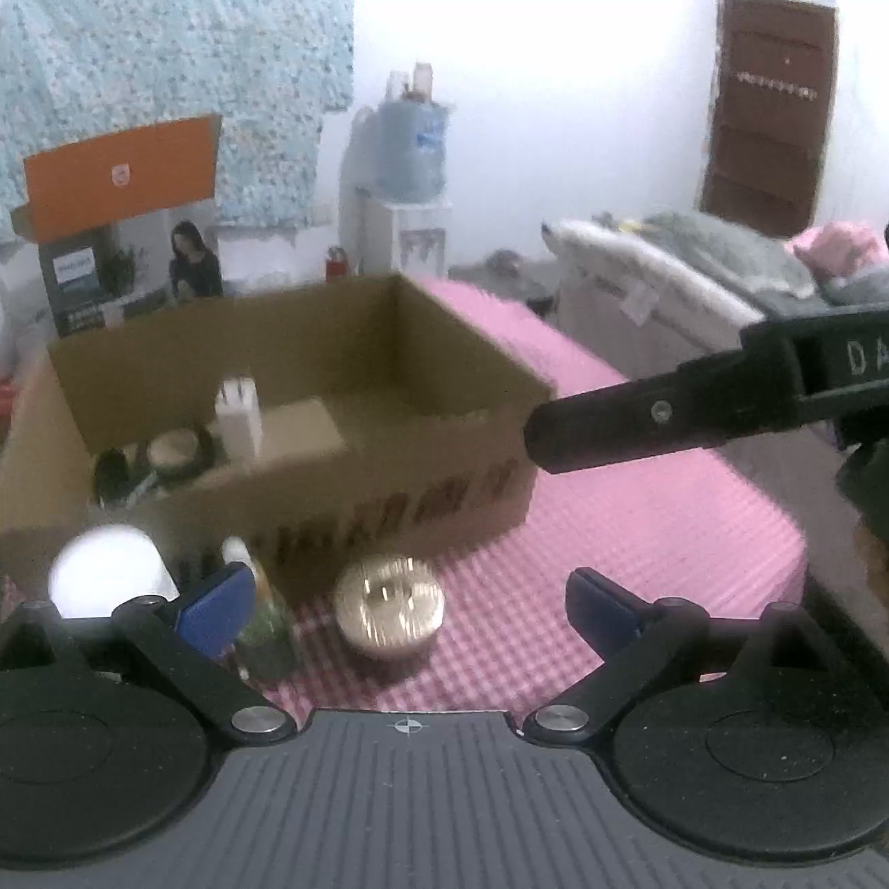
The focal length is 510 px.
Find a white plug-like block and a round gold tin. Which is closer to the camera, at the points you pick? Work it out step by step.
White plug-like block: pixel (239, 411), depth ≈ 36.8 cm
Round gold tin: pixel (389, 606), depth ≈ 25.1 cm
Depths: 25.1 < 36.8
Closer: round gold tin
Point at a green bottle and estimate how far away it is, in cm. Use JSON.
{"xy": [266, 630], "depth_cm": 22.5}
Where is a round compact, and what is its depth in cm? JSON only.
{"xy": [174, 448], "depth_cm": 38.3}
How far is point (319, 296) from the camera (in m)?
0.407
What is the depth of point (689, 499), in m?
0.385
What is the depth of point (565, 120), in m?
1.821
